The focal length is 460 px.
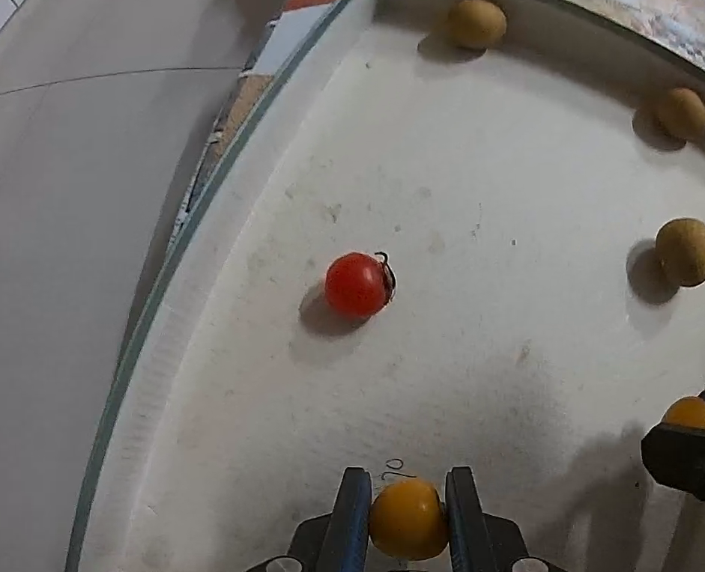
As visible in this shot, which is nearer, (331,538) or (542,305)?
(331,538)

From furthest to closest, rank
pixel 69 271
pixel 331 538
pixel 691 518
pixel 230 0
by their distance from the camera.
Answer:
pixel 230 0 > pixel 69 271 > pixel 691 518 > pixel 331 538

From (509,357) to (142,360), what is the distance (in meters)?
0.120

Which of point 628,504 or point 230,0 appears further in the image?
point 230,0

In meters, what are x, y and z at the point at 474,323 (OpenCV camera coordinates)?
(0.042, 0.012, 0.153)

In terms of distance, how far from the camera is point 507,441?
13.9 centimetres

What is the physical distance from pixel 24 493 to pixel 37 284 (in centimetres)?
43.0

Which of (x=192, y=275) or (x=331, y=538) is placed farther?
(x=192, y=275)

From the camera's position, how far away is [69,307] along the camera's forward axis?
0.805 m

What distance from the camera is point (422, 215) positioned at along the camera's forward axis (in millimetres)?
168

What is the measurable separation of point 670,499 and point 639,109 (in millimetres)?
179

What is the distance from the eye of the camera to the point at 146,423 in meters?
0.142

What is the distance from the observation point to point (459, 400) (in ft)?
0.476

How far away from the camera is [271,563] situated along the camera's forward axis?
7.4cm

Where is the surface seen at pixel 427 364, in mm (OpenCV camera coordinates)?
(25, 26, 150)

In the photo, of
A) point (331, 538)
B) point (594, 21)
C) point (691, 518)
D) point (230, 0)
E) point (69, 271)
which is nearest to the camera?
point (331, 538)

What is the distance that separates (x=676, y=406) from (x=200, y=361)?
0.524 ft

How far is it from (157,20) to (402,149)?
47.85 inches

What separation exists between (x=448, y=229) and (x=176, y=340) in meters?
0.103

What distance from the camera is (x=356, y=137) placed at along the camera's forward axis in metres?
0.182

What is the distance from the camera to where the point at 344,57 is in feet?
0.644

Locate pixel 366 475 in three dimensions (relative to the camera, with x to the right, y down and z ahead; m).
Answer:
(0.003, 0.049, 0.113)

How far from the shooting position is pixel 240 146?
0.149 m
